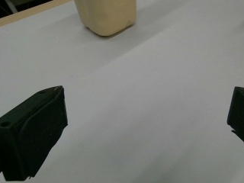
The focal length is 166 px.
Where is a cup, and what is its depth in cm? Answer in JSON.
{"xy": [105, 15], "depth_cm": 24.4}
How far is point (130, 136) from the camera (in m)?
0.17
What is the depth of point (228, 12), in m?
0.31
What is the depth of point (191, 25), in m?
0.29
